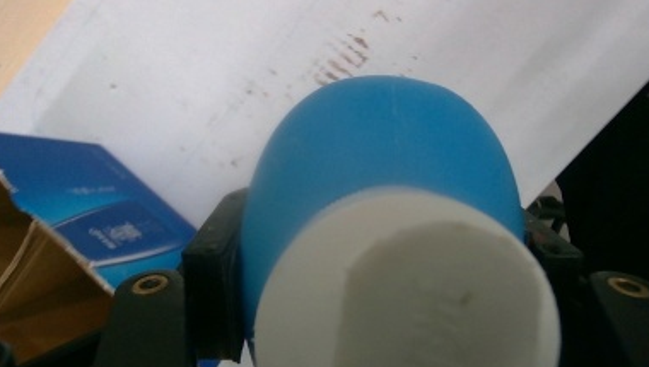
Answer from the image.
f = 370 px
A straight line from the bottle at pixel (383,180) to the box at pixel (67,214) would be 276 millimeters long.
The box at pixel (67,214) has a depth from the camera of 264 millimeters.
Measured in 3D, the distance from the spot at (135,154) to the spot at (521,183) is 409 millimeters.
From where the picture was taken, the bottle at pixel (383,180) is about 69 millimeters away.
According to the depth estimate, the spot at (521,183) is 378 millimeters from the camera.
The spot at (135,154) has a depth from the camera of 402 millimeters.
